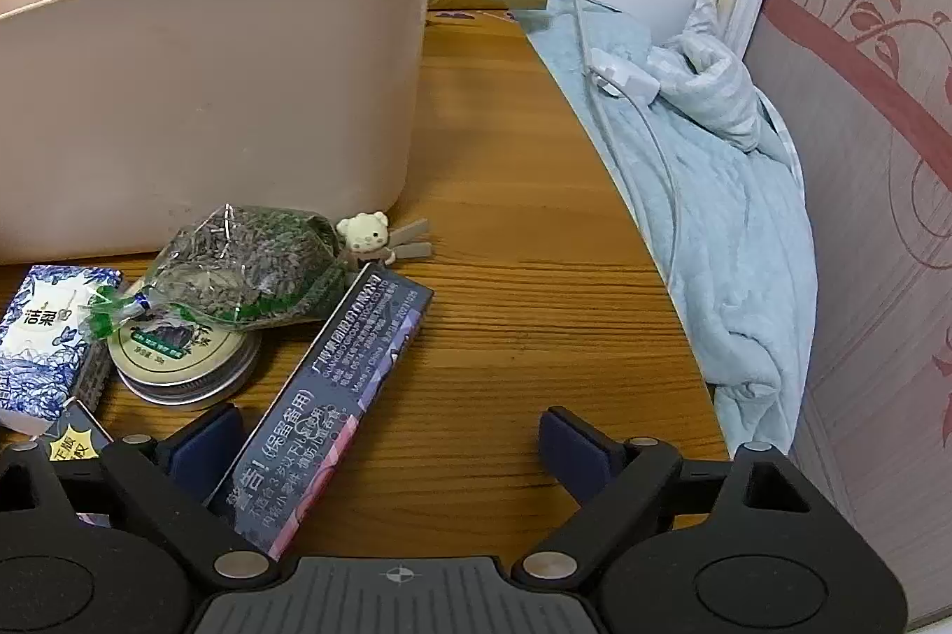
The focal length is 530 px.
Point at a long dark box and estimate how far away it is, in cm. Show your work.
Position in the image: (327, 403)
Opposite edges: (285, 384), (357, 427)
Apparent size = √((357 - 285)² + (427 - 384)²) = 84 px
Physical size ≈ 2.4 cm
Depth = focal length · physical size / apparent size = 530 · 2.4 / 84 = 15.1 cm
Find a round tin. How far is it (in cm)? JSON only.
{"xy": [187, 352], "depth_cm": 15.0}
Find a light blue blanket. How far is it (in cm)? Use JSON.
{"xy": [718, 193], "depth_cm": 36.5}
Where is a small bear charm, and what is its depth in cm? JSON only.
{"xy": [366, 235], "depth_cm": 18.4}
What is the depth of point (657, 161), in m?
0.360
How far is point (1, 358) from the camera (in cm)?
14.3
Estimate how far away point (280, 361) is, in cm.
17.4
